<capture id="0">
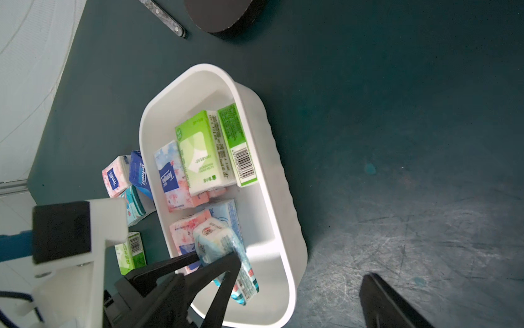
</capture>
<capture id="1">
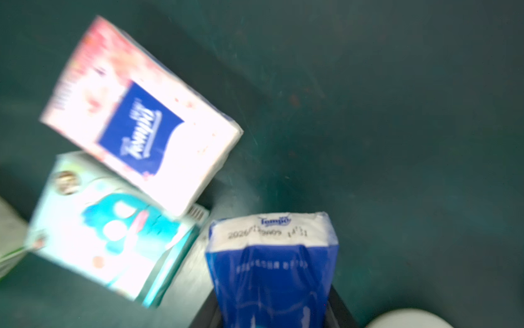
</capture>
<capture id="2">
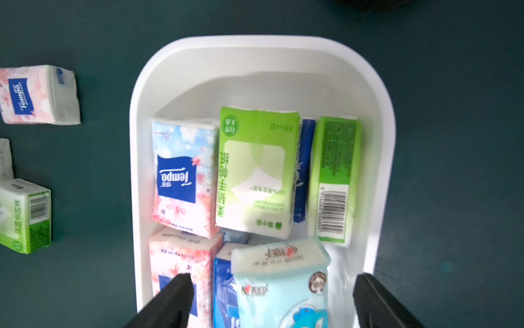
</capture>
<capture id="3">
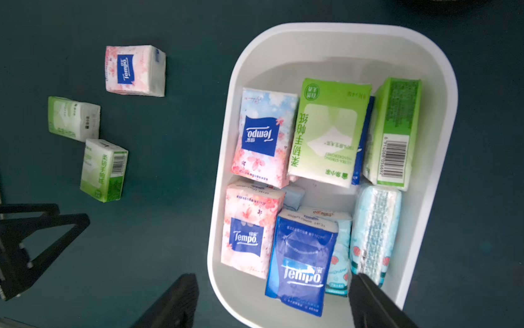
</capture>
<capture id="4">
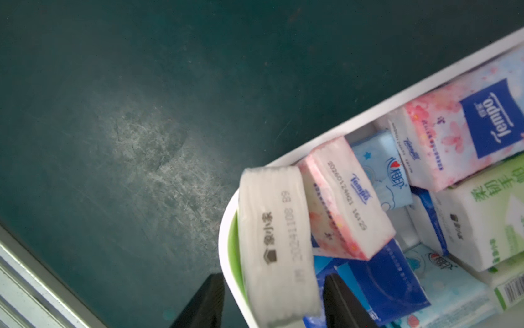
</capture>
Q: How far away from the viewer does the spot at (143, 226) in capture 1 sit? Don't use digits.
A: four inches
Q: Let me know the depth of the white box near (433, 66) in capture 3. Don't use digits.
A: six inches
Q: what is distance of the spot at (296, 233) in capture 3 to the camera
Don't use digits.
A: seven inches
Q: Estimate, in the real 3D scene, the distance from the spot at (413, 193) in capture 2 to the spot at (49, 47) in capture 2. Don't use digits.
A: sixteen inches
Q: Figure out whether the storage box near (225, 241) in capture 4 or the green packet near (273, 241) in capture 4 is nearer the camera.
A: the green packet
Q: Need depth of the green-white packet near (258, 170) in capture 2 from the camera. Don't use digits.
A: five inches
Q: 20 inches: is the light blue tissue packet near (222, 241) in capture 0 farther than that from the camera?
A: nope
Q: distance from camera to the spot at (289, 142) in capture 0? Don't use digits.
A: nine inches
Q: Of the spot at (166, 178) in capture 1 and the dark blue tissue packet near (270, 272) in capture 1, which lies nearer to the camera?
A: the dark blue tissue packet near (270, 272) in capture 1
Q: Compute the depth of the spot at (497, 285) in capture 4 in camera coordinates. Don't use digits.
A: five inches
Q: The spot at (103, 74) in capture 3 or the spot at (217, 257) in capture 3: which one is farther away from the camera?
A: the spot at (103, 74) in capture 3
